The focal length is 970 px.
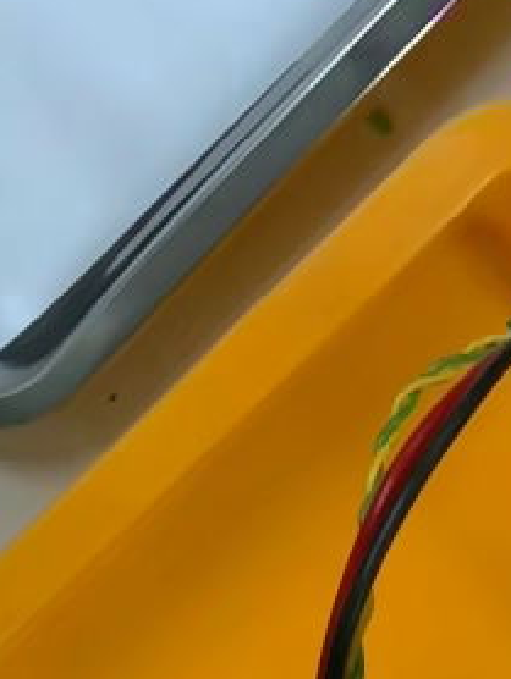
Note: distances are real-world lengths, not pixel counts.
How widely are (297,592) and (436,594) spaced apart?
0.042 m

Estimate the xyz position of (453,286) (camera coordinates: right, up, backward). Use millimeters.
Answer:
(57, 15, -278)

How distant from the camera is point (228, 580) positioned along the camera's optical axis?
0.949ft

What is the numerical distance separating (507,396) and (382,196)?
0.301ft

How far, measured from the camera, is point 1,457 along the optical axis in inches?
11.68

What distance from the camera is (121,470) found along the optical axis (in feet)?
0.733

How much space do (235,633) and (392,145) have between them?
0.152 metres

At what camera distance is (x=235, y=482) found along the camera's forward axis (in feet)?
0.945

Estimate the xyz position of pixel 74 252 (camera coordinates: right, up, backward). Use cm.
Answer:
(-5.2, 2.4, -28.8)

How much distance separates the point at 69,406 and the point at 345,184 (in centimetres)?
10.4

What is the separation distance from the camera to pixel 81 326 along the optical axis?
0.268 m

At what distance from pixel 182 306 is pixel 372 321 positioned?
5.6cm

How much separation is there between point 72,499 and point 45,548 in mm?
14

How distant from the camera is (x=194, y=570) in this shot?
29.0 centimetres

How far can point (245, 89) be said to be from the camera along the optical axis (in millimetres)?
280

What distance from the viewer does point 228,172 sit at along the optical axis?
0.256 m

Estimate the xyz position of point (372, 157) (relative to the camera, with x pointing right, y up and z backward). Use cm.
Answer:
(3.3, 5.1, -27.9)

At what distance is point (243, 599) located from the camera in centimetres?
28.9
